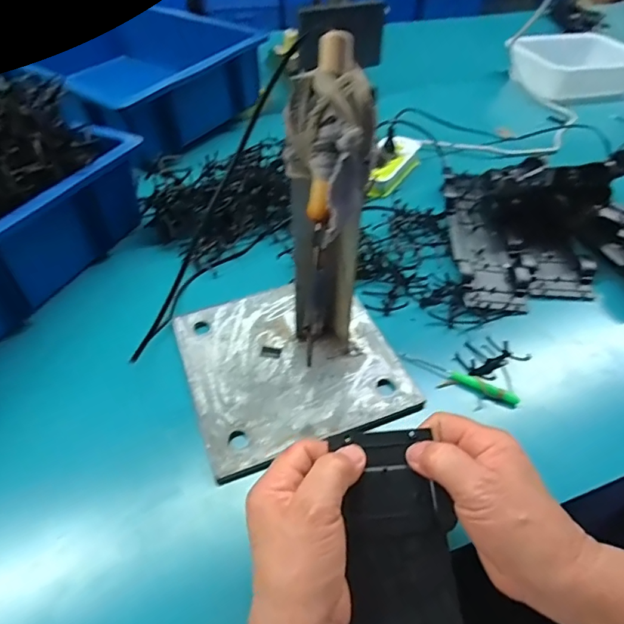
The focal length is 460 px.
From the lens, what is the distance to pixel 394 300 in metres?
0.517

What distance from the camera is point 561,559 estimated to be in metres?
0.245

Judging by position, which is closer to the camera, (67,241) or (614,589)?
(614,589)

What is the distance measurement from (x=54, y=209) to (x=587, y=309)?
0.585 metres

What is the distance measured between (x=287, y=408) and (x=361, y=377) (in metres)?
0.077

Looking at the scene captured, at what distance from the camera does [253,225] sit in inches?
23.56

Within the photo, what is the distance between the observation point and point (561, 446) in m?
0.432

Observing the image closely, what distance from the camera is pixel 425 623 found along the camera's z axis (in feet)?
0.884

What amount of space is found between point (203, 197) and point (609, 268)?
0.494 m

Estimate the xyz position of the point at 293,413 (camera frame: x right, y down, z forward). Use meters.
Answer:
(-0.017, 0.092, 0.419)

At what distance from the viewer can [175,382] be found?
0.460 meters

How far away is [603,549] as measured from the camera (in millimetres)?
258

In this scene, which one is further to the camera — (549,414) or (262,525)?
(549,414)

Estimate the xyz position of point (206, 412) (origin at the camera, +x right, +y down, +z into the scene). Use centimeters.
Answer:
(-9.6, 9.1, 42.0)

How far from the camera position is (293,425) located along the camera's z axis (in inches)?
16.13

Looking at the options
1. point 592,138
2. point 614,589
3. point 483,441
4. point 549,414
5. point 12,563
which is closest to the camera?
point 614,589

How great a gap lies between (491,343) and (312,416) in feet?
0.654

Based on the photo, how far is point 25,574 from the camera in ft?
1.096

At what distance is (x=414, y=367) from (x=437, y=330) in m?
0.055

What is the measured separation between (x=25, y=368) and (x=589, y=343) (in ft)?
1.915

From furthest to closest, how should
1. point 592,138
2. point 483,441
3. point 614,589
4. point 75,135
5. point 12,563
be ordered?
point 592,138, point 75,135, point 12,563, point 483,441, point 614,589

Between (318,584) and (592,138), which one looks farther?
(592,138)

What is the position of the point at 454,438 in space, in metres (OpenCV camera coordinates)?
(0.094, 0.084, 0.305)
